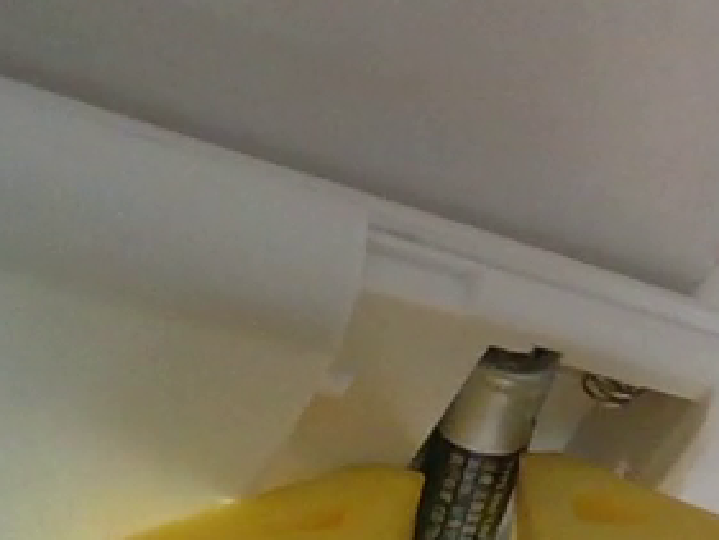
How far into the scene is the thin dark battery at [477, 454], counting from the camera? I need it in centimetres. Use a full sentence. The thin dark battery at [477, 454] lies at roughly 8.7cm from the camera.
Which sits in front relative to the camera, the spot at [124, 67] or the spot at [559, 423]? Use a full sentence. Of the spot at [124, 67] and the spot at [559, 423], nearest the camera position is the spot at [124, 67].
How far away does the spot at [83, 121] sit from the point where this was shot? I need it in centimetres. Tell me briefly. The scene depth at the spot at [83, 121] is 7.0cm.
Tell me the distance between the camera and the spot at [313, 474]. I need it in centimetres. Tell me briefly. The camera is separated from the spot at [313, 474] by 8.5cm.
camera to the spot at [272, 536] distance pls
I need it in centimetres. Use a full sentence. Looking through the camera, the spot at [272, 536] is about 7.7cm away.
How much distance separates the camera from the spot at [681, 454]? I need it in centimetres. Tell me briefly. The scene depth at the spot at [681, 454] is 8.7cm.
